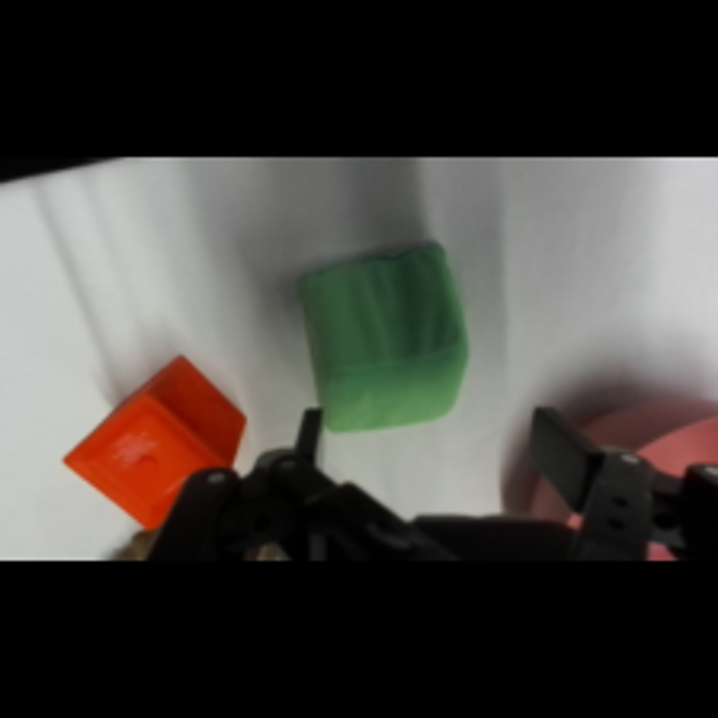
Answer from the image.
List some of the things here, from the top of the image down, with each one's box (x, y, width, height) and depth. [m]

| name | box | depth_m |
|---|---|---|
| green fabric cube | [298, 244, 170, 189] | 0.187 |
| orange plastic block | [64, 356, 183, 173] | 0.181 |

